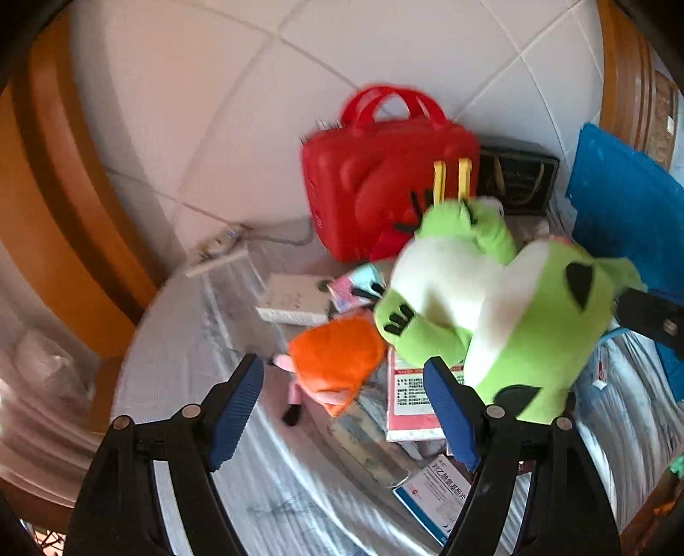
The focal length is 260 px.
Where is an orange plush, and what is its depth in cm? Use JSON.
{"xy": [338, 364], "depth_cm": 23.3}
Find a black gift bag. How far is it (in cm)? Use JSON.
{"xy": [517, 180], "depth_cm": 45.0}
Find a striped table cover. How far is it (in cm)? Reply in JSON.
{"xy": [201, 342], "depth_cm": 35.7}
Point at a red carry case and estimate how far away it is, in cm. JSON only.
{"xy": [385, 184], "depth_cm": 32.5}
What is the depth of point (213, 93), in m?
0.35
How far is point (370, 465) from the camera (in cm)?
22.2
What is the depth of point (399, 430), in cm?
17.2
